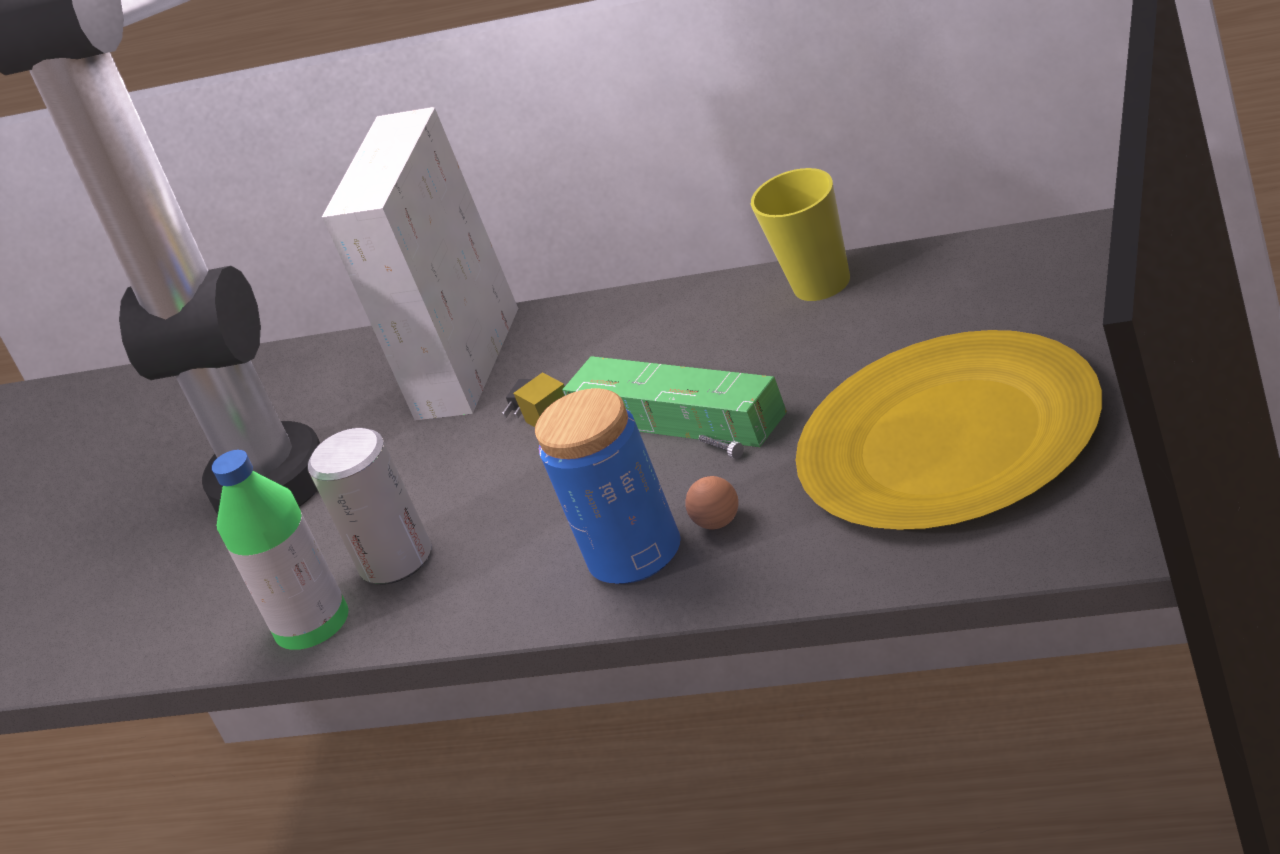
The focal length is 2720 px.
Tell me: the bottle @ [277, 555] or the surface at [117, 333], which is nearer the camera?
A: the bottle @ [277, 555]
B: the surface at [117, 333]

A: the bottle @ [277, 555]

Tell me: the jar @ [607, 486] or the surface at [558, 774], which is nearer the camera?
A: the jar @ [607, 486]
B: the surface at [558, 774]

A: the jar @ [607, 486]

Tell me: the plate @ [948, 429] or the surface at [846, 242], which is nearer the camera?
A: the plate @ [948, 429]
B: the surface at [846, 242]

A: the plate @ [948, 429]

